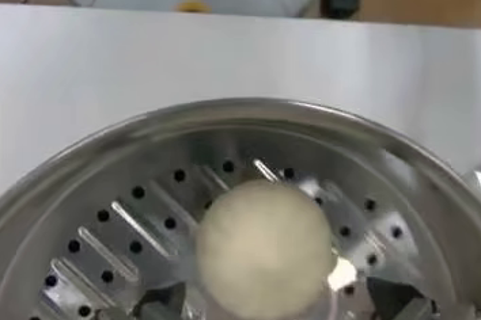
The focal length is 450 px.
### Find the distance between the baozi and the camera. Roughly is fine. Answer in a sentence.
Looking through the camera, the baozi is about 8in away.

### How wide must the gripper open to fit around the baozi? Roughly is fine. Answer in a sentence.
To grasp the baozi, the gripper must open about 3in.

